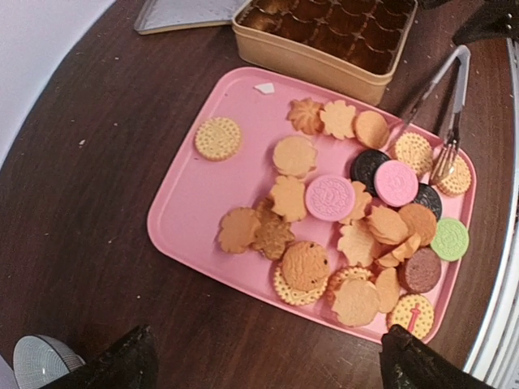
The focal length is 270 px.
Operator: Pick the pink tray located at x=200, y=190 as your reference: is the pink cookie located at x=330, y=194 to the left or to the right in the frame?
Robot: right
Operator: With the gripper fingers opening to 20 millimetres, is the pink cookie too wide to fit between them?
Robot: yep
